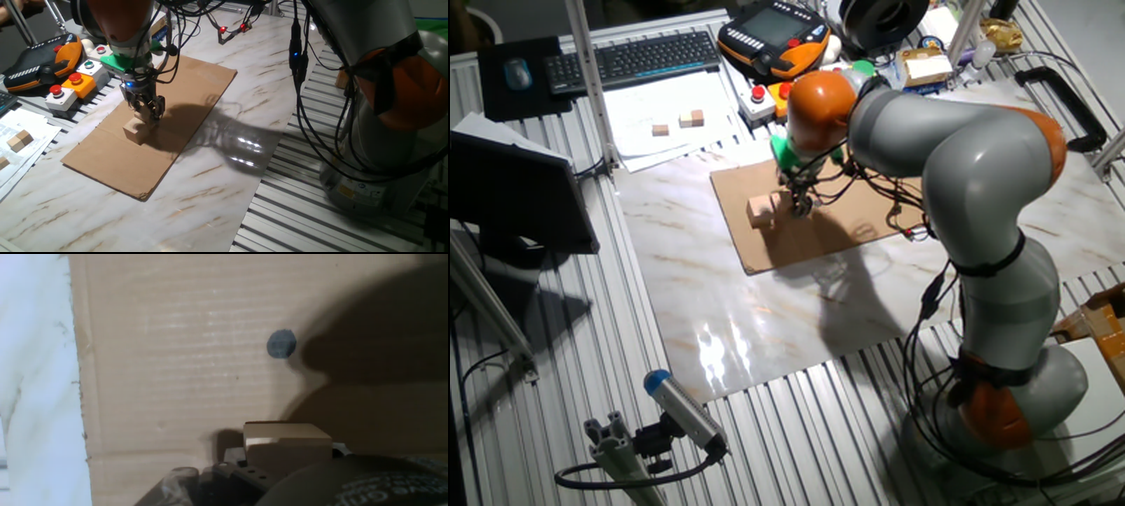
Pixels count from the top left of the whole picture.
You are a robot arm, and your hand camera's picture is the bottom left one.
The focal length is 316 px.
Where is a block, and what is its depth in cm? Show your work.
Pixel: (286, 443)
Endpoints: (244, 448), (332, 448)
Span in the image = 332 - 244 = 88 px
Real span: about 4.5 cm
Depth = focal length * real span / span in the image = 316 * 4.5 / 88 = 16.2 cm
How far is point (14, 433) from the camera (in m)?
0.259
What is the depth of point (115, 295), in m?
0.242
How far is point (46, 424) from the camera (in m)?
0.256
